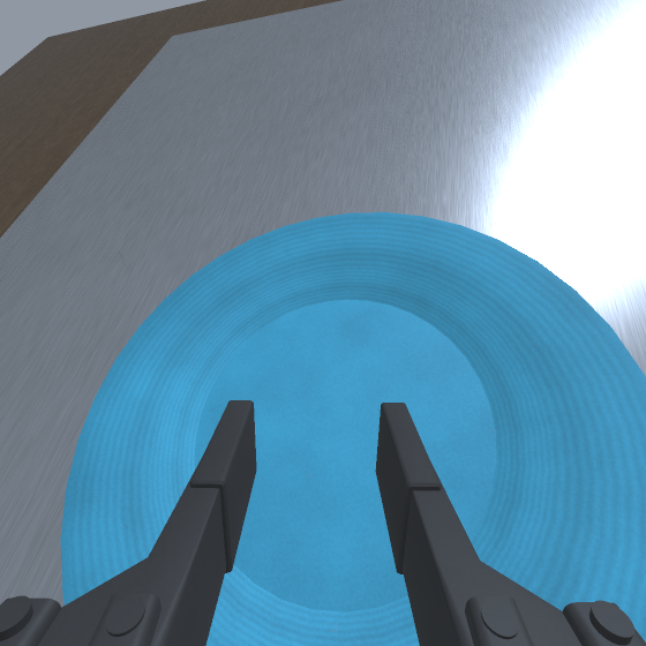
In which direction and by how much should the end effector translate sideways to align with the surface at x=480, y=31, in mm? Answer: Right: 118 millimeters.
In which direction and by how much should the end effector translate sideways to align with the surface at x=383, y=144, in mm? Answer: Right: 39 millimeters.
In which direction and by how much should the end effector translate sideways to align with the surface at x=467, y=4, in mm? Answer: Right: 120 millimeters.
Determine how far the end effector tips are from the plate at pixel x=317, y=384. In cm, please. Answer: ~3.0 centimeters.
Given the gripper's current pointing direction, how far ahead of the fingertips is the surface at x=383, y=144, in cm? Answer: ~14.3 centimeters.
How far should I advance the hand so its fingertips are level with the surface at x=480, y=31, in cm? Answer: ~22.0 centimeters.
